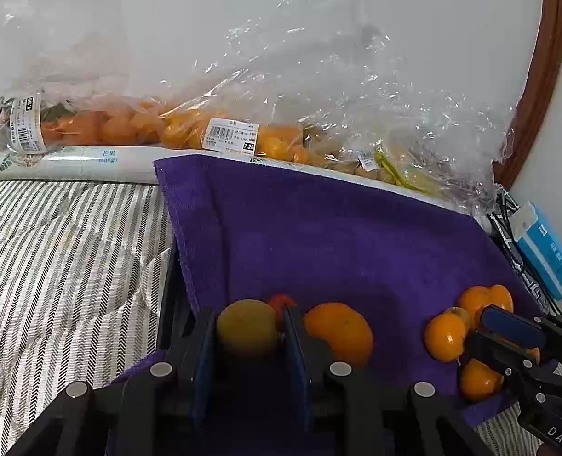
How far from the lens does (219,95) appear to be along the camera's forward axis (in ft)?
0.942

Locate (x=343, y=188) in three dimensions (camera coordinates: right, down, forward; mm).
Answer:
(56, -35, 245)

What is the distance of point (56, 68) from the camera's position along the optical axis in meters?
0.166

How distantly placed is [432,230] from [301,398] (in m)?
0.261

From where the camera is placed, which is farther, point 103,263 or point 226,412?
point 103,263

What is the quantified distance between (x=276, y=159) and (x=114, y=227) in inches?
6.59

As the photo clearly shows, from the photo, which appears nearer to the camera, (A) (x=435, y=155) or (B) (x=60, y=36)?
(B) (x=60, y=36)

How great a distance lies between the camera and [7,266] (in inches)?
4.82

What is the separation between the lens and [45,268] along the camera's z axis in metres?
0.135

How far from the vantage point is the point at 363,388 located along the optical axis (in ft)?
0.229

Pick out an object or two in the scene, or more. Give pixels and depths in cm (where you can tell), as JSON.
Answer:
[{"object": "small red fruit", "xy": [281, 301]}, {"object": "purple towel", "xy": [323, 238], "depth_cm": 22.7}, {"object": "clustered oranges", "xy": [444, 336], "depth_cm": 15.2}, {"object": "orange", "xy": [339, 331], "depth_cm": 12.6}, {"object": "yellow-green fruit", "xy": [247, 329], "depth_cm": 10.7}]

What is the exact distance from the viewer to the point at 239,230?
0.668ft

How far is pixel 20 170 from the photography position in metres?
0.173

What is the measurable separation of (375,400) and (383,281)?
0.154 meters

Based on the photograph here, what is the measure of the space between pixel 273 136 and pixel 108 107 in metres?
0.188

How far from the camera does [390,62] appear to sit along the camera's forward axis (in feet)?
1.121

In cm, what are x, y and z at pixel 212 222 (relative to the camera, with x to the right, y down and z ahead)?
(-4.3, -0.4, 17.6)

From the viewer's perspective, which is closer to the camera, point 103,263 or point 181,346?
point 181,346
